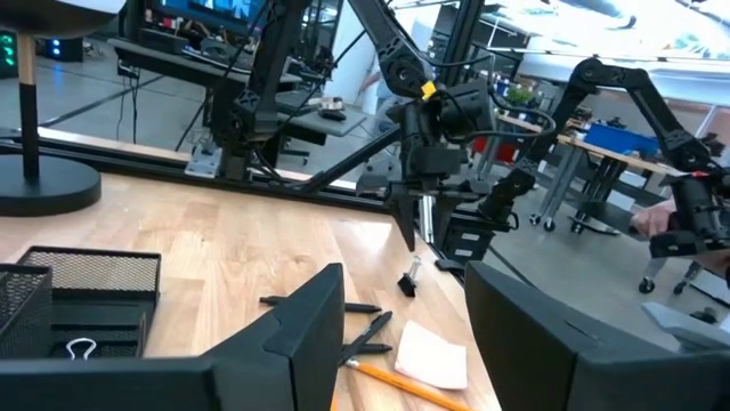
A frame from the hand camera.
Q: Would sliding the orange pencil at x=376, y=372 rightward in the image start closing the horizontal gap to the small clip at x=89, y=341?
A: No
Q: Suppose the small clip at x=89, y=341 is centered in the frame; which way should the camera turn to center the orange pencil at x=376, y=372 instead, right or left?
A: Right
